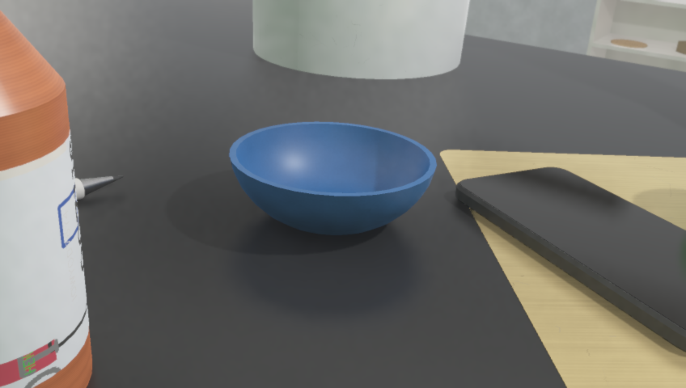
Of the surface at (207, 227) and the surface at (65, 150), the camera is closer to the surface at (65, 150).
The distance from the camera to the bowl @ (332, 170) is 36.8cm.
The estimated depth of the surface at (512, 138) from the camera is 46.6cm.
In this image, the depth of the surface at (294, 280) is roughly 28.5cm.
